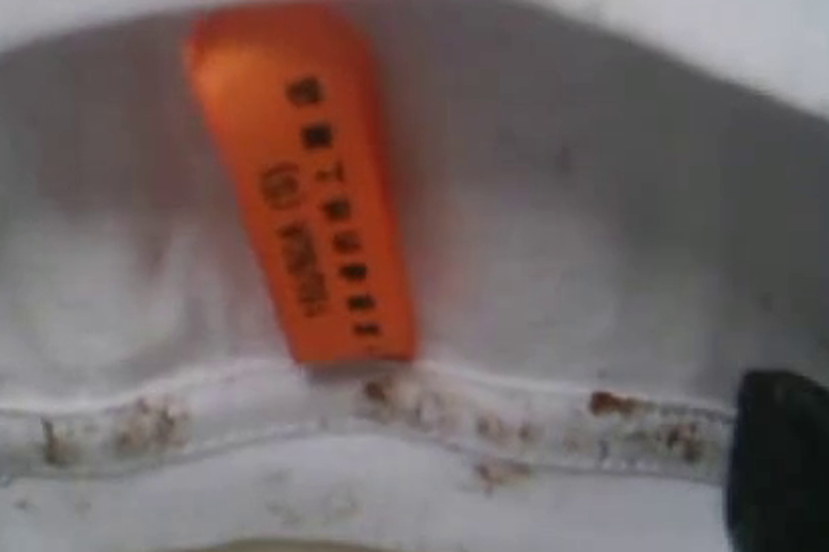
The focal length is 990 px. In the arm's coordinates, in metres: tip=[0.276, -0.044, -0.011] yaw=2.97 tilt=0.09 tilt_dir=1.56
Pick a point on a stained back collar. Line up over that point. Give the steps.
Stained back collar: at (354, 435)
Going straight down, the gripper lands at: (343, 437)
Offset right in the image ≈ 0.001 m
Offset up in the image ≈ -0.001 m
Image right, in the arm's axes = (cos(yaw), sin(yaw)) = (cos(2.97), sin(2.97)) = (-0.985, 0.171)
Image up, in the arm's axes = (-sin(yaw), cos(yaw)) = (-0.171, -0.985)
Move = offset right × image right + offset up × image up = 0.001 × (-0.985, 0.171) + (-0.001) × (-0.171, -0.985) = (-0.001, 0.001) m
New position = tip + move = (0.276, -0.044) + (-0.001, 0.001) = (0.275, -0.043) m
Distance to move = √((-0.001)² + 0.001²) = 0.001 m
Lined up before moving (within 0.02 m)? 0.001 < 0.02, so yes
